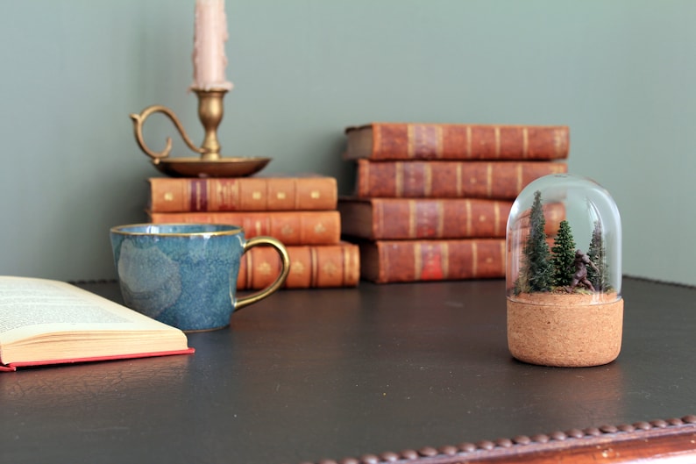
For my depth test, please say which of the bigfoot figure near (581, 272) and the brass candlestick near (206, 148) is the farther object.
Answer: The more distant is the brass candlestick.
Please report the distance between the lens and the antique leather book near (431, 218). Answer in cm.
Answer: Depth: 104.2 centimetres.
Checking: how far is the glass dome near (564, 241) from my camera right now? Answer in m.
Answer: Roughly 0.743 metres from the viewpoint.
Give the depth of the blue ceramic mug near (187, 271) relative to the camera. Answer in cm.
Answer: Estimated at 82.0 centimetres.
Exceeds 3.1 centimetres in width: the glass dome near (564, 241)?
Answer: Yes.
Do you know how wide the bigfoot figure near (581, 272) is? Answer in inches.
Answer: Somewhere near 0.6 inches.
